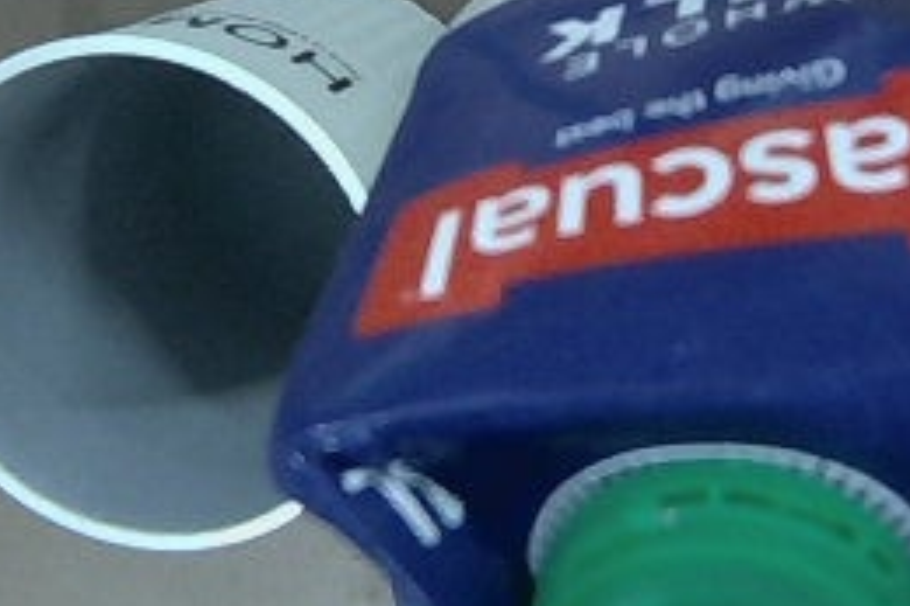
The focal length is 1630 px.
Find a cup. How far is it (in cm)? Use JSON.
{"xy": [106, 229], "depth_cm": 30.8}
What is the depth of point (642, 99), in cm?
15.1
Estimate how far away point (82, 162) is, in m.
0.298
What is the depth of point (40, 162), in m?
0.282
